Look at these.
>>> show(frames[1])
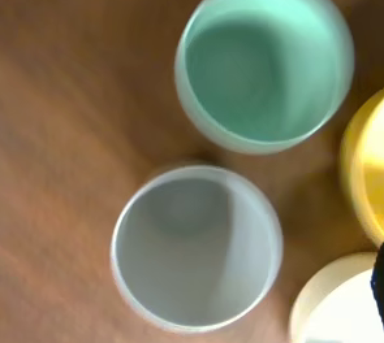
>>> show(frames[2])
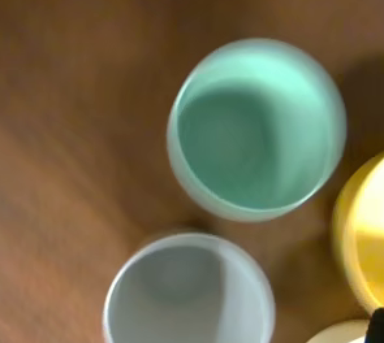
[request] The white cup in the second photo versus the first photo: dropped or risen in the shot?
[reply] Dropped
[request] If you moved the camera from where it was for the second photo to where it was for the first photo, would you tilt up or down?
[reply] Down
